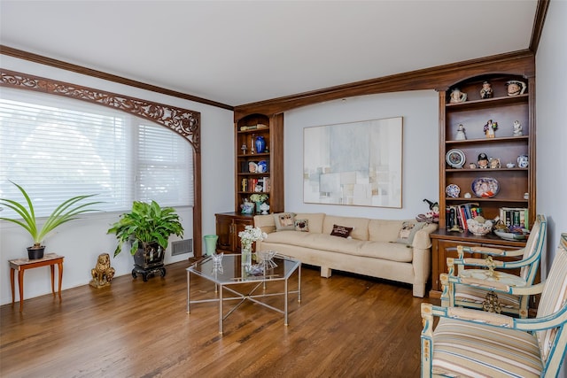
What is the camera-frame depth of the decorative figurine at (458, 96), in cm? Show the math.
Edges: (449, 95), (467, 95)
Actual size across the line of sight: about 20.7 cm
Size in pixels = 467 - 449 = 18 px
Focal length: about 310 px
Distance = focal length * actual size / size in pixels = 310 * 20.7 / 18 = 356.5 cm
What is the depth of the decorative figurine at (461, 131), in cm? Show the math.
Edges: (460, 123), (460, 140)
Actual size across the line of sight: about 19.7 cm
Size in pixels = 140 - 123 = 17 px
Distance = focal length * actual size / size in pixels = 310 * 19.7 / 17 = 359.2 cm
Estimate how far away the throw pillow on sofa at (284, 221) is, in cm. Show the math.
Edges: (274, 219), (295, 219)
Actual size across the line of sight: about 33.9 cm
Size in pixels = 295 - 274 = 21 px
Distance = focal length * actual size / size in pixels = 310 * 33.9 / 21 = 500.4 cm
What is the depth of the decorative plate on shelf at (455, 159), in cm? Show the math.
Edges: (445, 158), (466, 158)
Actual size across the line of sight: about 25.0 cm
Size in pixels = 466 - 445 = 21 px
Distance = focal length * actual size / size in pixels = 310 * 25.0 / 21 = 369.0 cm
